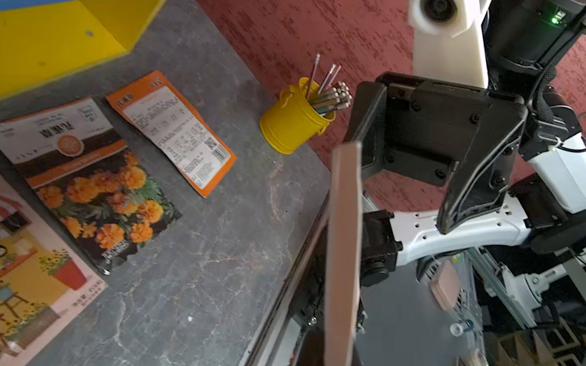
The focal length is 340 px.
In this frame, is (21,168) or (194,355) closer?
(21,168)

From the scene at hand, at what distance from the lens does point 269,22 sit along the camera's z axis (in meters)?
0.747

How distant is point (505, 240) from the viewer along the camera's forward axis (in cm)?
46.8

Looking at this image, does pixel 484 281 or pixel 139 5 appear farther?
pixel 484 281

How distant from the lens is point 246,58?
0.806 m

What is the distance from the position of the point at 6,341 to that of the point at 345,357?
33.1 cm

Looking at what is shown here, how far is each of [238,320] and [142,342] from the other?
0.117 m

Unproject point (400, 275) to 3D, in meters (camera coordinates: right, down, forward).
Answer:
(0.242, 0.191, 0.771)

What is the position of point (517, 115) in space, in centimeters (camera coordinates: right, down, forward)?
(13.3, -3.7, 18.9)

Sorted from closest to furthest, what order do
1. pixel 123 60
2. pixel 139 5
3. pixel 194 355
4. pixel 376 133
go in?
pixel 376 133, pixel 194 355, pixel 139 5, pixel 123 60

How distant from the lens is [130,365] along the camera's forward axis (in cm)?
35.3

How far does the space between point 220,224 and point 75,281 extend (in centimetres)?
18.3

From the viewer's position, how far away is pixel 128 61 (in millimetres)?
517

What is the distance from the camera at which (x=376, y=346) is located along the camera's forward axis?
605mm

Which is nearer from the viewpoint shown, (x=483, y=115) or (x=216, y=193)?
(x=483, y=115)

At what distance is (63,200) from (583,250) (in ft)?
2.047

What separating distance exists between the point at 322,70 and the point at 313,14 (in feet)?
0.363

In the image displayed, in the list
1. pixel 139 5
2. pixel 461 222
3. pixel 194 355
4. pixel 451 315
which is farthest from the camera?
pixel 451 315

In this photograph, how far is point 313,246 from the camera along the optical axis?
2.007ft

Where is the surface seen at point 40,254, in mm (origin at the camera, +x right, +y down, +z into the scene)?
(-223, 58, 342)

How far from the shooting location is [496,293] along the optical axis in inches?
47.37

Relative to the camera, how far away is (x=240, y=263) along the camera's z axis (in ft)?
1.619

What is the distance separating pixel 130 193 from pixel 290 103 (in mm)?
303
